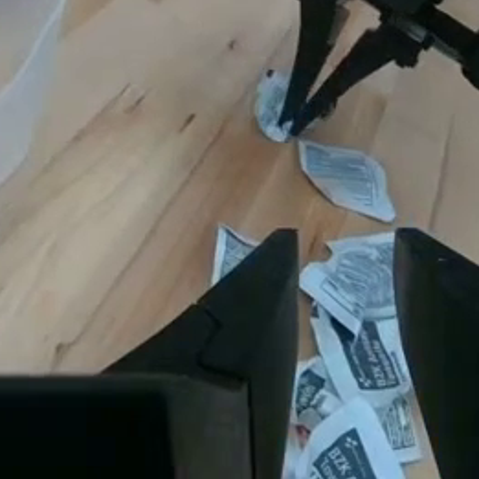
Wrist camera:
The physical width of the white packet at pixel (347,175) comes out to 5 centimetres.
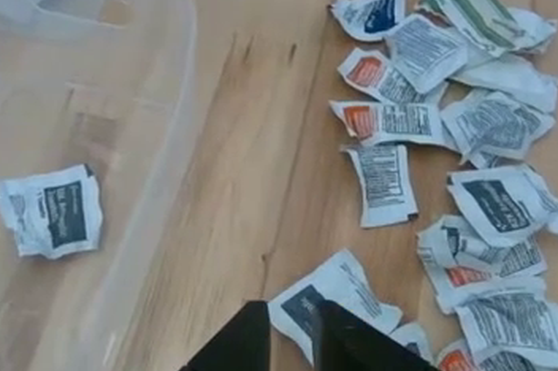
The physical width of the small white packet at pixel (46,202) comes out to 5 centimetres.
